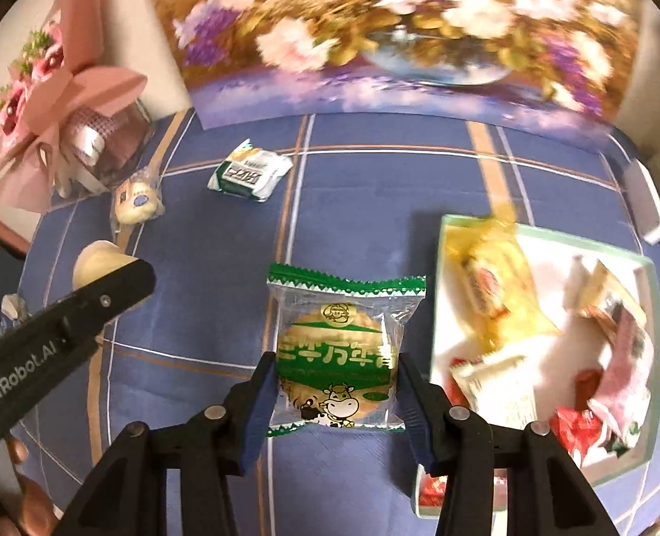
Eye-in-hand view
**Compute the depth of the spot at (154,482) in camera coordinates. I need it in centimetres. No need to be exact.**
5 cm from the camera.

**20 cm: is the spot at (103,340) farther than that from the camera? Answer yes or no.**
yes

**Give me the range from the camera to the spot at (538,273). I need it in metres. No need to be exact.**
Looks like 0.21 m.

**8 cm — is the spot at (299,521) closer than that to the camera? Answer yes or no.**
no

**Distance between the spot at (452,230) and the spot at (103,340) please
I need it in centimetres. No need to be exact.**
Somewhere around 38 cm.

